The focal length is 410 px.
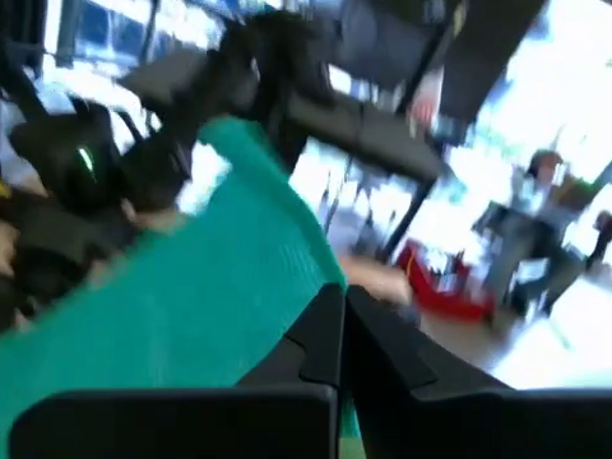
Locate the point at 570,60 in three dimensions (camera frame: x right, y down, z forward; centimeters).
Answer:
(193.8, -123.8, 300.1)

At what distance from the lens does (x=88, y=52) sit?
312.2 cm

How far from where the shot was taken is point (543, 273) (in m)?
2.871

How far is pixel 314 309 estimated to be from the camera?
89mm

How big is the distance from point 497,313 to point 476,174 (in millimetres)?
1025

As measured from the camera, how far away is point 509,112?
3206mm

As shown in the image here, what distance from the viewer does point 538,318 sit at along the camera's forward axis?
9.827 feet

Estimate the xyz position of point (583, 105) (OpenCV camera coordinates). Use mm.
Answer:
(2135, -958, 3154)

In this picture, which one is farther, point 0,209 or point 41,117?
point 0,209

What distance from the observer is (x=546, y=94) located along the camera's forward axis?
312.7 cm

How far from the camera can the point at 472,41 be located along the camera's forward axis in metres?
2.960

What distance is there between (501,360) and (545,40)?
226.6 cm

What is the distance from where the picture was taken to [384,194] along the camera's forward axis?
10.449ft

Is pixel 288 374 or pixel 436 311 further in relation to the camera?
pixel 436 311

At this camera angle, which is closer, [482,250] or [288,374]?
[288,374]

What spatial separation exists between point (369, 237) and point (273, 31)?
8.345ft

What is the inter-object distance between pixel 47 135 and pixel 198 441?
354 mm
